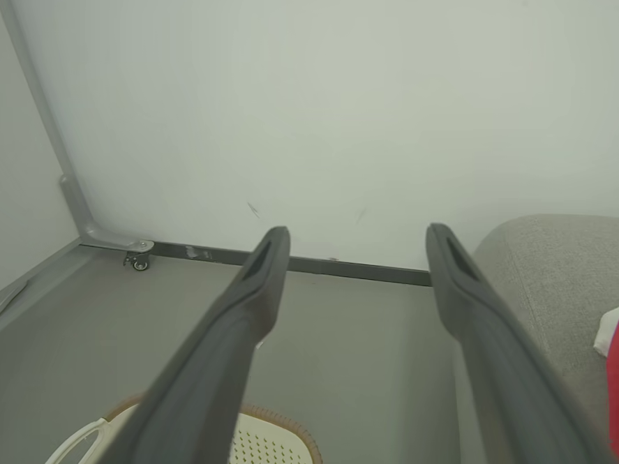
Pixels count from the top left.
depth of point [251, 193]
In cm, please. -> That's 80.9 cm.
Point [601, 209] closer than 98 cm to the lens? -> yes
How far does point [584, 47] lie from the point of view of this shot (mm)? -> 485 mm, roughly.
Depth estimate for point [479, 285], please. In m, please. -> The camera is 0.084 m from point [479, 285].
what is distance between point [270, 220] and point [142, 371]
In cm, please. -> 39.8 cm
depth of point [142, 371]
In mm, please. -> Roughly 682 mm.
